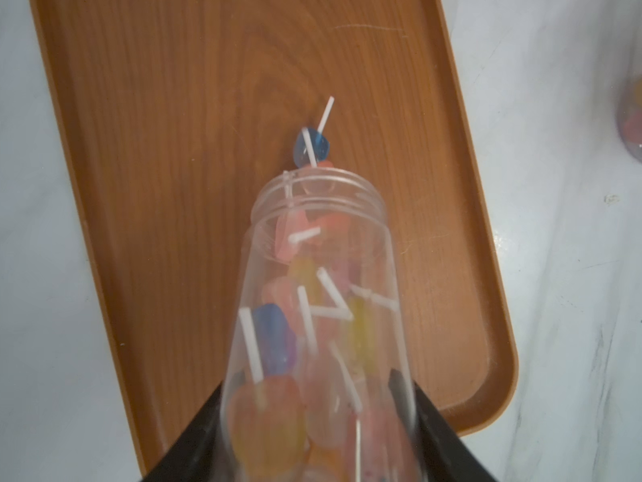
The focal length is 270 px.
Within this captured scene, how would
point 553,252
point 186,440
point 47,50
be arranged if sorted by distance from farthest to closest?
point 553,252 > point 47,50 > point 186,440

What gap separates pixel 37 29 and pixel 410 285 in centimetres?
24.7

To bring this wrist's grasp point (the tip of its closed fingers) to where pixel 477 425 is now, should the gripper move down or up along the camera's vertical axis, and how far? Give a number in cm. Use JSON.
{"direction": "down", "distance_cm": 5.6}

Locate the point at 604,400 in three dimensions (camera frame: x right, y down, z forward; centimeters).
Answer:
(19.0, 10.0, 18.5)

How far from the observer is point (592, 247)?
18.1cm

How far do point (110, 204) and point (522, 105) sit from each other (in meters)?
0.258

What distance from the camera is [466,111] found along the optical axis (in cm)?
17.1

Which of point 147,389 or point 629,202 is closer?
point 147,389

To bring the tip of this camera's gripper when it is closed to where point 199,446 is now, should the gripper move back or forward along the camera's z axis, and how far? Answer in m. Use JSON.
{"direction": "back", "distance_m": 0.032}

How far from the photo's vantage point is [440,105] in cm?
16.6

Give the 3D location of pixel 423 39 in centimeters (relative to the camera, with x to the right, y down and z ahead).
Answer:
(6.3, -11.6, 16.3)

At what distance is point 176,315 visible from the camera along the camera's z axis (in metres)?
0.156

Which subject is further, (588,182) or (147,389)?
(588,182)

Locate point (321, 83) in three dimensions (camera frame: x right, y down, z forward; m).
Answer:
(0.000, -0.088, 0.159)

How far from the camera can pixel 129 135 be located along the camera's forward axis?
5.91 inches

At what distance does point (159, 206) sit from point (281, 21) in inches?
4.87

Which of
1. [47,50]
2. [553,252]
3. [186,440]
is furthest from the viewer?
[553,252]

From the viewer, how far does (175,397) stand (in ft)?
0.518

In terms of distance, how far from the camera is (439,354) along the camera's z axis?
17.3 centimetres

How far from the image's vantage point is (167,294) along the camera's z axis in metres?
0.155

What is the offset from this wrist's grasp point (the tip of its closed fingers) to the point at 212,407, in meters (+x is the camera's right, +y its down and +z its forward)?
(-0.030, -0.005, -0.020)

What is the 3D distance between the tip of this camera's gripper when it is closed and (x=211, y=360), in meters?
0.091

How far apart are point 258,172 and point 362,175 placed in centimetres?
6.2

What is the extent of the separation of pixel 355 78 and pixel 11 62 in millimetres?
195

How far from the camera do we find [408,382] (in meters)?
0.090

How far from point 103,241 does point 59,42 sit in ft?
0.345

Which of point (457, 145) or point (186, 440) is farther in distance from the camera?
point (457, 145)
